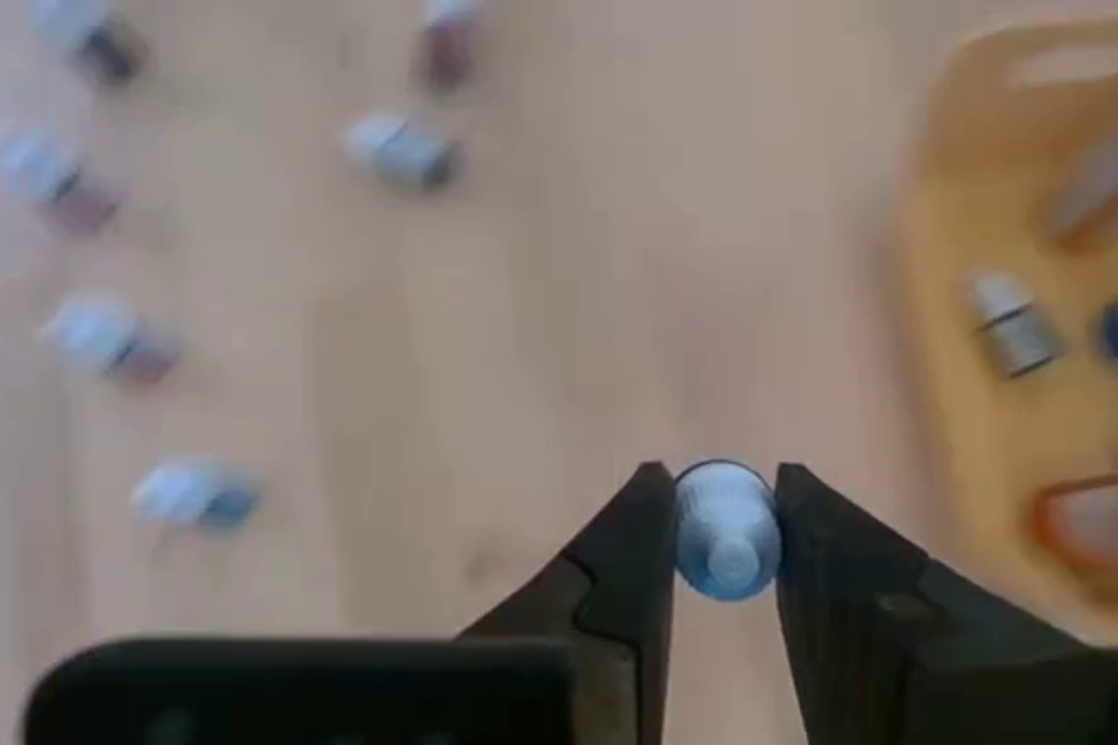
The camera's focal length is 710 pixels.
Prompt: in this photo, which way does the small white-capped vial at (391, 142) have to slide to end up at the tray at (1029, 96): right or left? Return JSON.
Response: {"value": "right"}

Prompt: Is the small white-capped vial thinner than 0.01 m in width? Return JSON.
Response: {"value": false}

